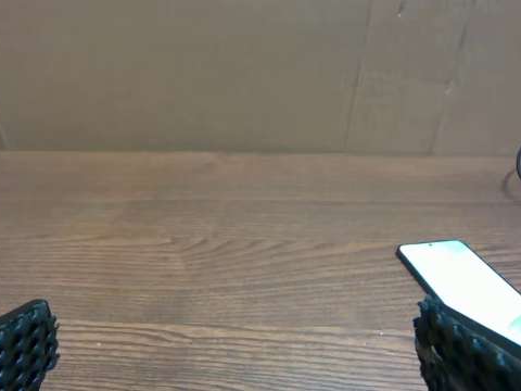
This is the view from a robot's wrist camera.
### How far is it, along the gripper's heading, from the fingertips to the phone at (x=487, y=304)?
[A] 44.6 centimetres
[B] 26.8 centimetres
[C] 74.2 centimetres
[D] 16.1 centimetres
[D] 16.1 centimetres

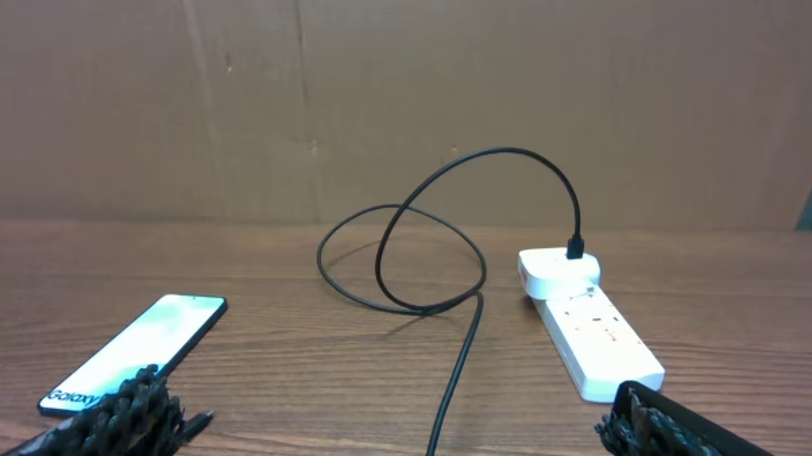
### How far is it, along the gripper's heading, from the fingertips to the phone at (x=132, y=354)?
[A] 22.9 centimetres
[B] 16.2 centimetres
[A] 22.9 centimetres

